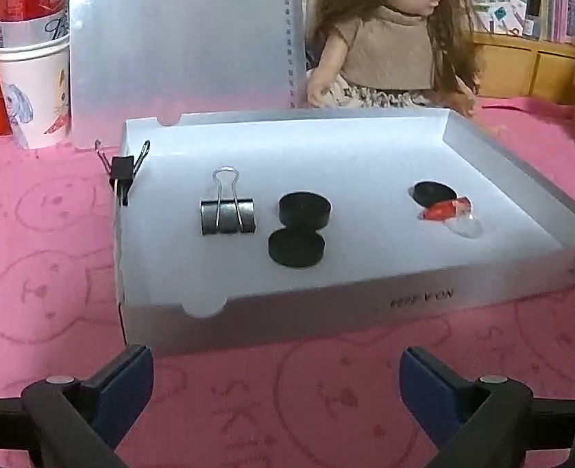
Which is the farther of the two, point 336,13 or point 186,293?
point 336,13

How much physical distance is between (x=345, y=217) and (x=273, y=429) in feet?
0.580

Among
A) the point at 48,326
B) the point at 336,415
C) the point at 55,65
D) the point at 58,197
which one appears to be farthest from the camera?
the point at 55,65

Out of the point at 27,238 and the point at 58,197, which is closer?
the point at 27,238

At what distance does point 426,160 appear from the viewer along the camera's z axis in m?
0.437

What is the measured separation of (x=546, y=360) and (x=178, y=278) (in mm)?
209

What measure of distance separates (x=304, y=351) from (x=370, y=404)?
43 mm

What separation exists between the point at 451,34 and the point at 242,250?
341mm

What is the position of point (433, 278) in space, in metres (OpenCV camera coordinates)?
(0.074, 0.023, 0.253)

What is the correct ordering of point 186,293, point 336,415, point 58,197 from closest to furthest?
point 336,415 → point 186,293 → point 58,197

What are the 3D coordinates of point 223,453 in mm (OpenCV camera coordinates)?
(-26, 90, 195)

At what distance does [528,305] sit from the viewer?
0.284 meters

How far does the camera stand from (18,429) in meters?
0.085

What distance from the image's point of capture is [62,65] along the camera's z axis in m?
0.404

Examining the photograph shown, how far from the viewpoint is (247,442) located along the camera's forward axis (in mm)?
200

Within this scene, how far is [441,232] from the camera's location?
0.343 metres

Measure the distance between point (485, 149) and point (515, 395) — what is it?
371mm

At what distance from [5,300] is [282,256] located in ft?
0.539

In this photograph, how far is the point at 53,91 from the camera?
16.08 inches

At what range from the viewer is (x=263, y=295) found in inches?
8.98

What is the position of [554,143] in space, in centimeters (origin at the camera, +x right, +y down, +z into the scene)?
(30.8, -10.4, 52.8)

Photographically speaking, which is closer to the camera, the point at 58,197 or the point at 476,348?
the point at 476,348

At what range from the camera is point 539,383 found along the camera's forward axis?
9.19 inches
